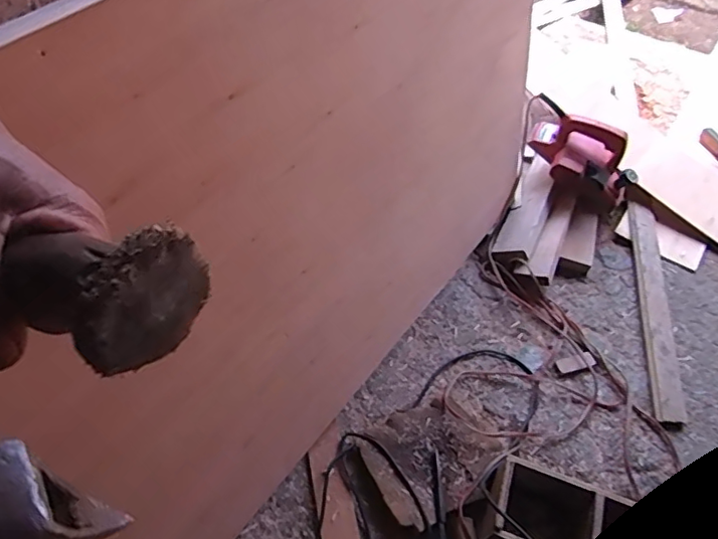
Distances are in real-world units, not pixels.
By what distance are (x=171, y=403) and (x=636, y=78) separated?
1665 mm

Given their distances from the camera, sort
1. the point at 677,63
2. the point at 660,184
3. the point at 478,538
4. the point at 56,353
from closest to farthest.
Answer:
the point at 56,353 → the point at 478,538 → the point at 660,184 → the point at 677,63

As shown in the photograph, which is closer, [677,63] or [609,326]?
[609,326]

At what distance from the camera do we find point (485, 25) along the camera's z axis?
36.15 inches

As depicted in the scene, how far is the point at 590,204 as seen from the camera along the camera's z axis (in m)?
1.326

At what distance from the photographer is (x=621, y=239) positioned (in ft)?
4.418

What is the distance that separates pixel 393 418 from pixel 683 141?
1.138 m

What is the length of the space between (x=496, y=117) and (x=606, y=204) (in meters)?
0.386

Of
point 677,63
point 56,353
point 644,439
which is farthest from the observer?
point 677,63

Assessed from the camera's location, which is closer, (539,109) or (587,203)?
(587,203)

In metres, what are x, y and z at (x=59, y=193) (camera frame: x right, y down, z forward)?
(-0.135, -0.034, 0.261)

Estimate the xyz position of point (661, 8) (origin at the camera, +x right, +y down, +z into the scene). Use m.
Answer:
(1.161, -1.003, 2.217)

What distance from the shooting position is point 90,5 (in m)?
0.434

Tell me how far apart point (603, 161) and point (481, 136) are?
34.5 cm

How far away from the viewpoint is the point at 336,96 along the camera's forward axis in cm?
67.8

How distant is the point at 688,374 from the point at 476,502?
21.26 inches

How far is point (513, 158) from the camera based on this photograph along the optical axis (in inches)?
52.18

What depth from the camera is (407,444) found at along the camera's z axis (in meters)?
0.996

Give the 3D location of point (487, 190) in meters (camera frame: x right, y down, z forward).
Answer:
(0.282, -0.174, 1.269)

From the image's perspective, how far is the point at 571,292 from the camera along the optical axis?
1.259 meters

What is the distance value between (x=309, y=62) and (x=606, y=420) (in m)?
0.852

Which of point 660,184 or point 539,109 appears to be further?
point 539,109

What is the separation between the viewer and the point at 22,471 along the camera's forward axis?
0.569 ft
